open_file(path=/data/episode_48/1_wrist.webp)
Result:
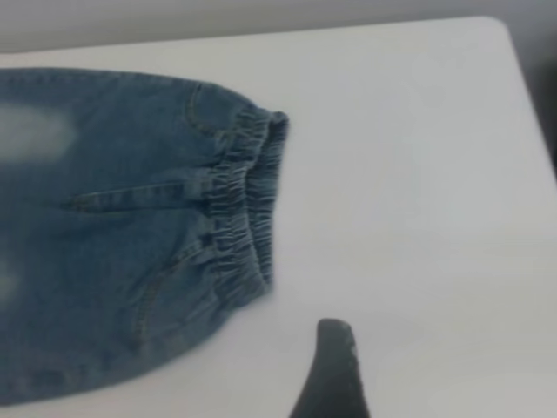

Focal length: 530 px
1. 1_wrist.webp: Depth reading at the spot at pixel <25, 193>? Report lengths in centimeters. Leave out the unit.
58
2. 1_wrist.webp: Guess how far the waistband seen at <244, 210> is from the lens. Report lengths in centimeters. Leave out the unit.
52
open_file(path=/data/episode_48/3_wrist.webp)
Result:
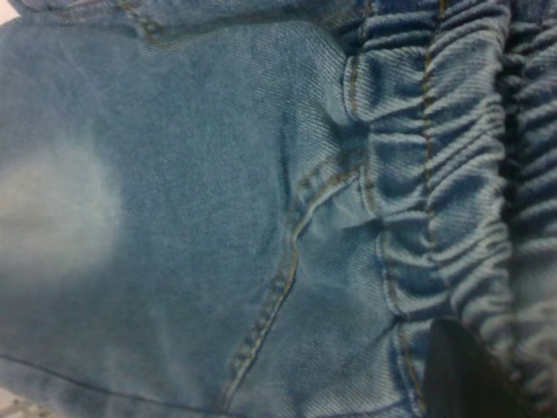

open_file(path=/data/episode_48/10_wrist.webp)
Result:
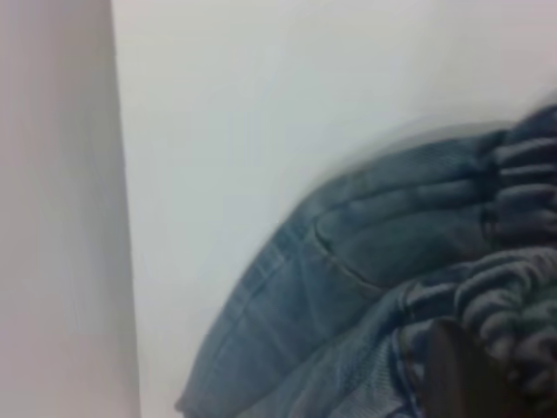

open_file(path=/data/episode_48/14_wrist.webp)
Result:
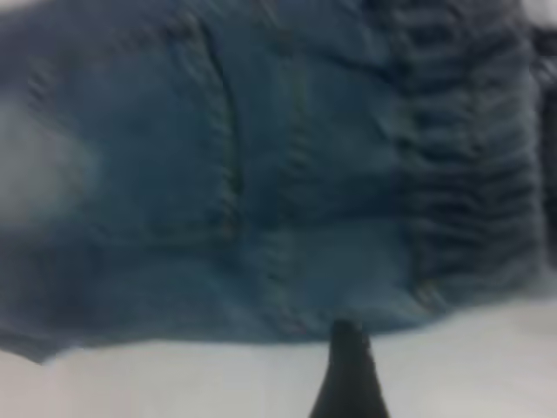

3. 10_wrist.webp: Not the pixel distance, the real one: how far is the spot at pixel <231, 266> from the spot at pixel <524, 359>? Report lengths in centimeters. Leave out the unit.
25
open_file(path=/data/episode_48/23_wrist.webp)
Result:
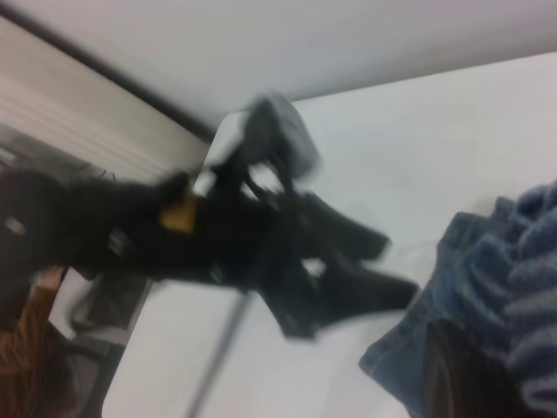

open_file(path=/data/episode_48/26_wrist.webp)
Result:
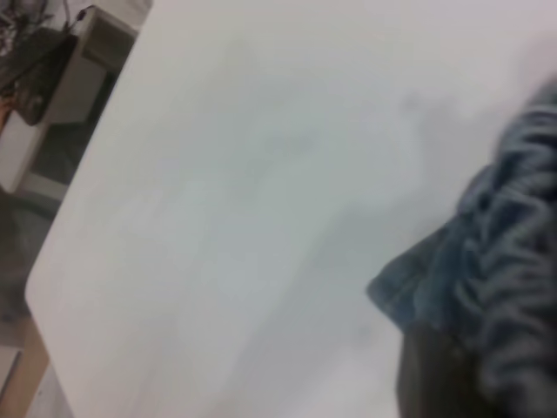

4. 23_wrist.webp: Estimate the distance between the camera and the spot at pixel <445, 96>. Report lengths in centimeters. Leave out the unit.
56
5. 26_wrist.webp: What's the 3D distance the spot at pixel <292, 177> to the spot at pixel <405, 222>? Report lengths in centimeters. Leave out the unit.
12
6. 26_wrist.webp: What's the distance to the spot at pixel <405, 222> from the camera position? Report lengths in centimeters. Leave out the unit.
33
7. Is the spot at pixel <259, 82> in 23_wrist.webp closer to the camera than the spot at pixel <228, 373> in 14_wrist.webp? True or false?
False.
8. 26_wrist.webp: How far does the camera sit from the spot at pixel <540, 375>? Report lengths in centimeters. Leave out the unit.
12
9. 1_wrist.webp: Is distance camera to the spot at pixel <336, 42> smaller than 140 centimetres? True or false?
True.
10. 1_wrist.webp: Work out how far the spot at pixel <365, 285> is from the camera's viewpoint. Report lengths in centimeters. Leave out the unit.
47
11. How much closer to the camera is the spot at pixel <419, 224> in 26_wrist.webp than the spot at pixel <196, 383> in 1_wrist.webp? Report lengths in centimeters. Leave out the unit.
12
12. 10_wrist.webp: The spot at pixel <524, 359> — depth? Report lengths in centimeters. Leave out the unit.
12
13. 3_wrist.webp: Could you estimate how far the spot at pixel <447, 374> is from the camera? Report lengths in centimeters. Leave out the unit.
10
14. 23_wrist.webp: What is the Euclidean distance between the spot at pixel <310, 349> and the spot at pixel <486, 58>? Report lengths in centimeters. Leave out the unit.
37
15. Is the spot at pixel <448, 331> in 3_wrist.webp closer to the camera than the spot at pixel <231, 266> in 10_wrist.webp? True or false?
True.
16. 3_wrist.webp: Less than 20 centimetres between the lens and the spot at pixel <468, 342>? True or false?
True.
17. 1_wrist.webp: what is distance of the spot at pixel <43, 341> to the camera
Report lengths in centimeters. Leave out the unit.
47
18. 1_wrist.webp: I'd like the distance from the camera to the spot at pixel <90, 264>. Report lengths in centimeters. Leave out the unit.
51
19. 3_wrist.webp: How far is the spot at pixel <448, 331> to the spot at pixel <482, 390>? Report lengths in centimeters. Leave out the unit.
2
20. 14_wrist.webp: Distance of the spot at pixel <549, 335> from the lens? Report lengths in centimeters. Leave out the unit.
23
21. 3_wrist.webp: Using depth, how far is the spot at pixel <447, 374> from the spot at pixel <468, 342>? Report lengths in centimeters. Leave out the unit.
1
